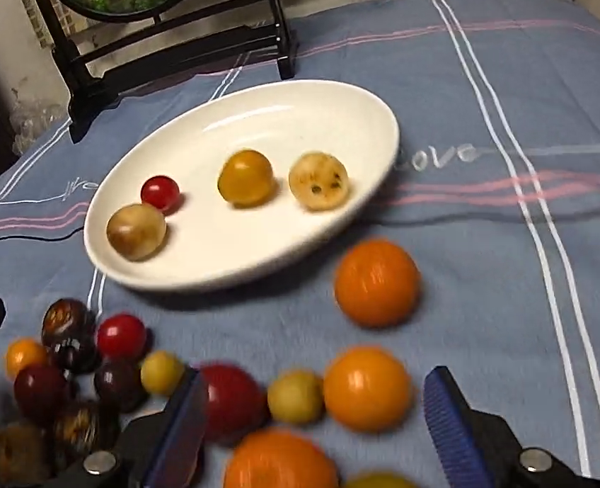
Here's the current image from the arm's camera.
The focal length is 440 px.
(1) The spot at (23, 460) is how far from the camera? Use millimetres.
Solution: The spot at (23, 460) sits about 183 mm away.
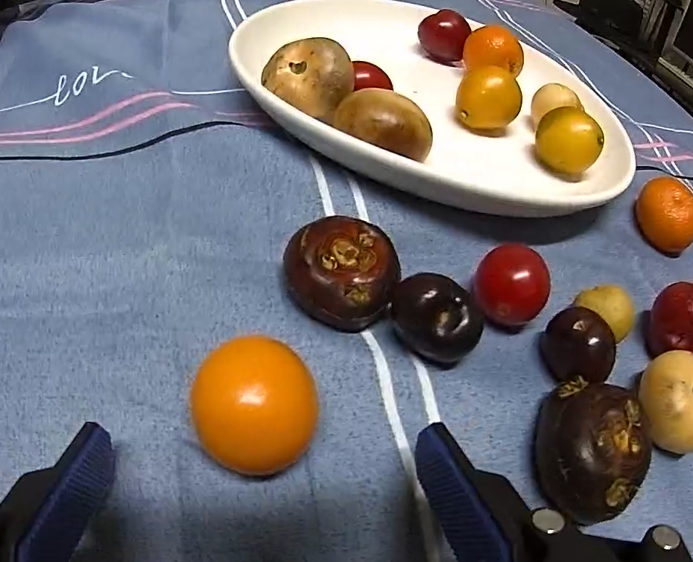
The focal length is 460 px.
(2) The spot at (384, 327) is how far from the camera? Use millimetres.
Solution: The spot at (384, 327) sits about 160 mm away.
